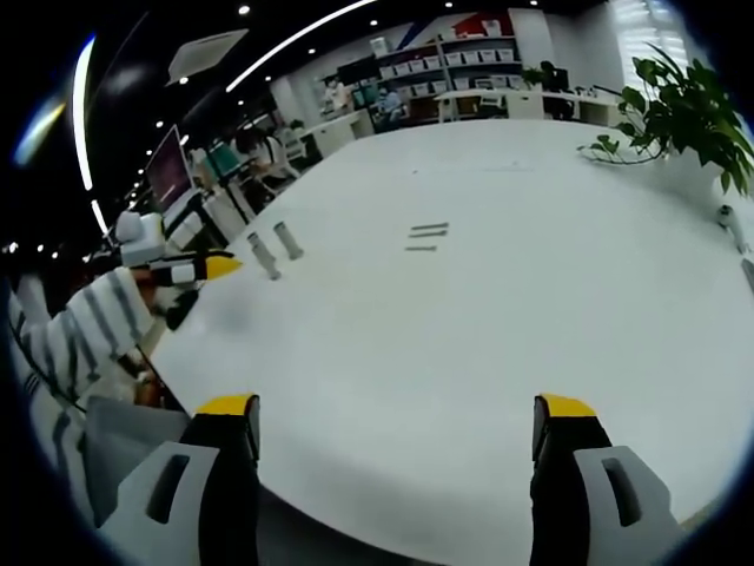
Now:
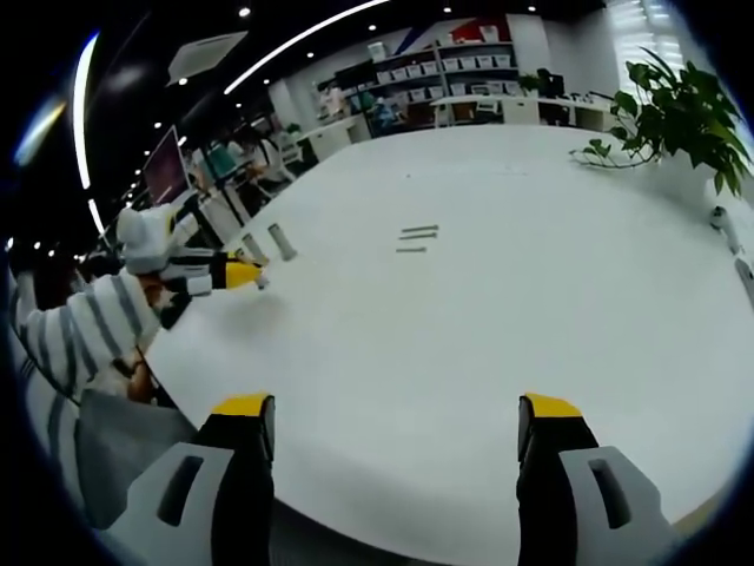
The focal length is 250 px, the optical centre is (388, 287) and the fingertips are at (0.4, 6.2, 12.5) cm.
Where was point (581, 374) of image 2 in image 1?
[590, 373]
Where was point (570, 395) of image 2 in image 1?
[582, 395]
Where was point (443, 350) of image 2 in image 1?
[454, 352]
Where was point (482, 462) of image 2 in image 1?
[493, 463]
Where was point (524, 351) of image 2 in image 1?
[534, 351]
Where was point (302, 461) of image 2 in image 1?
[304, 460]
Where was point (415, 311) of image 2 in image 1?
[426, 312]
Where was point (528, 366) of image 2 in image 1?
[535, 365]
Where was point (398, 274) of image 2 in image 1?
[407, 273]
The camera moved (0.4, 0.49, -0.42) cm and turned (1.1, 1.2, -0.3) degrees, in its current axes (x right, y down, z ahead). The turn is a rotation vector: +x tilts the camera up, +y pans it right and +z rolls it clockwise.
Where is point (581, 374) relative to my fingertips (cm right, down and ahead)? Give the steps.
Same point in image 1: (590, 373)
Lens distortion: too large to triangulate
Estimated depth ~ 14.9 cm
Right of the camera ~ 15.7 cm
Down from the camera ~ 7.0 cm
Offset = (right, down, depth) - fingertips = (15.7, 7.0, 14.9) - (0.4, 6.2, 12.5) = (15.3, 0.8, 2.4) cm
If I closed now, would that point be between the fingertips? no
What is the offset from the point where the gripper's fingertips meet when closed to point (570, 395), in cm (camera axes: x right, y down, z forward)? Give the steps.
Same point in image 1: (582, 395)
Lens distortion: too large to triangulate
Estimated depth ~ 14.2 cm
Right of the camera ~ 14.1 cm
Down from the camera ~ 8.4 cm
Offset = (right, down, depth) - fingertips = (14.1, 8.4, 14.2) - (0.4, 6.2, 12.5) = (13.7, 2.2, 1.7) cm
If I closed now, would that point be between the fingertips? no
